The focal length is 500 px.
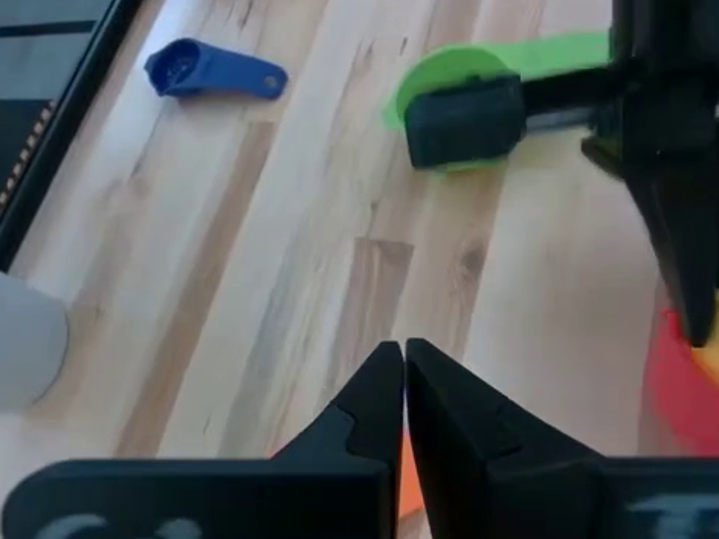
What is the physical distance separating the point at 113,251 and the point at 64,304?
0.190ft

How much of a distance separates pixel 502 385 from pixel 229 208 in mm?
230

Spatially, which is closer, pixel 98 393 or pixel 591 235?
pixel 591 235

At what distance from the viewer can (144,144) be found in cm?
42.7

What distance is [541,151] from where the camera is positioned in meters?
0.30

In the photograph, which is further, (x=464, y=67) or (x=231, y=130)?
(x=231, y=130)

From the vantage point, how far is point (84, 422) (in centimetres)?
34.2

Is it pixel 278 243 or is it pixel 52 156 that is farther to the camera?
pixel 52 156

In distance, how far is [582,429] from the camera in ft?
0.79

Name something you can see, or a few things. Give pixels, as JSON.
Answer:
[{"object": "red cup", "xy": [695, 408]}]

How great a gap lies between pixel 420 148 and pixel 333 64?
0.28 metres

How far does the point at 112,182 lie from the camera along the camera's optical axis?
424 mm

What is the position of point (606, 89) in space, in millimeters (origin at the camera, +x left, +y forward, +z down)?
(-71, 143, -52)

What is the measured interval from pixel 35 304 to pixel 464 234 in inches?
12.39

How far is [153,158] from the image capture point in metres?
0.42

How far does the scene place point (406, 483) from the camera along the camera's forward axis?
0.790 ft

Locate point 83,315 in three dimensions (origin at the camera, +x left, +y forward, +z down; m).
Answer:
(0.215, 0.380, 0.036)

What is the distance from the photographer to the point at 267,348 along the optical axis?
0.32 meters
